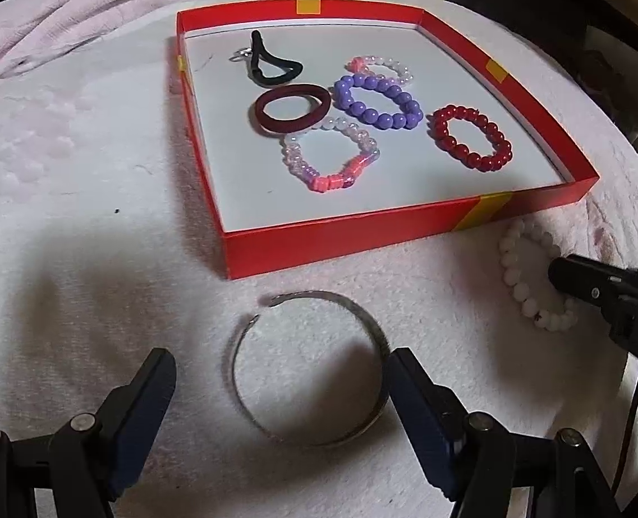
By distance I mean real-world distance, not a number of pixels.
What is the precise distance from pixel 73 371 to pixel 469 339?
6.76 inches

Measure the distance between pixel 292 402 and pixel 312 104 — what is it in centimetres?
17.2

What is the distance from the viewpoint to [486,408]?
0.127 m

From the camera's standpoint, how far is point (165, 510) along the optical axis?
9.1 centimetres

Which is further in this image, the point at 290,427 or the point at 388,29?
the point at 388,29

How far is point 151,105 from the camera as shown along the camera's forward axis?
0.201 m

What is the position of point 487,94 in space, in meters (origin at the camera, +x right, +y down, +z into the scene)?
(0.158, -0.148, 0.261)

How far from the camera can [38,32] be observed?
25.2 centimetres

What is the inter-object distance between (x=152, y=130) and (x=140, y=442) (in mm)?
184

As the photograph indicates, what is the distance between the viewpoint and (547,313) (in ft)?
0.499

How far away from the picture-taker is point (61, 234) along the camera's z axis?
0.140 m

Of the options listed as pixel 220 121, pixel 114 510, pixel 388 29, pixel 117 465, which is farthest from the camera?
pixel 388 29

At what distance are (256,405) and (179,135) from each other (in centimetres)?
16.1

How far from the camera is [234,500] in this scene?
0.323 feet

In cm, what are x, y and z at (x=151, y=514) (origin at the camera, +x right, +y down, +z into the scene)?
(-5.8, 9.4, 8.8)

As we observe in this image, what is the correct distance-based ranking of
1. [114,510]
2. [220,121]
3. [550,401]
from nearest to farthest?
1. [114,510]
2. [550,401]
3. [220,121]

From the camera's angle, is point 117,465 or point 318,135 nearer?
point 117,465

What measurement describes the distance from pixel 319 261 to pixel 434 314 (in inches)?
2.23

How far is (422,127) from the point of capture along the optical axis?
0.207 meters

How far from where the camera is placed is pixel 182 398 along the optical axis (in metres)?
0.114

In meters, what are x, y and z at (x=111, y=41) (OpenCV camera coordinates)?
(-0.228, -0.253, 0.281)

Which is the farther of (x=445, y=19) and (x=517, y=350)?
(x=445, y=19)

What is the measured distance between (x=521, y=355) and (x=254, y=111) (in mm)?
194
